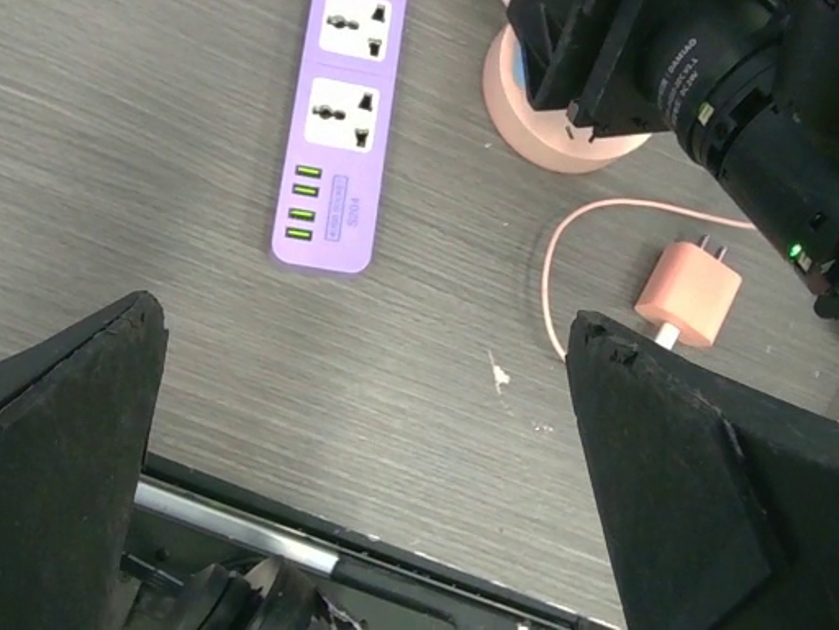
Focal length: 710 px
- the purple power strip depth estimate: 0.359 meters
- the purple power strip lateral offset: left 0.015 meters
